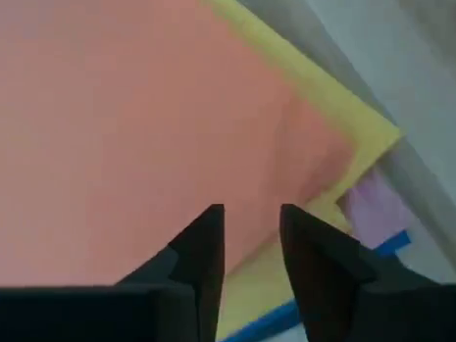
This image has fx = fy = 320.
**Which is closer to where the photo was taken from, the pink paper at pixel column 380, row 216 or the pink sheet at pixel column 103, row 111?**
The pink paper sits closer.

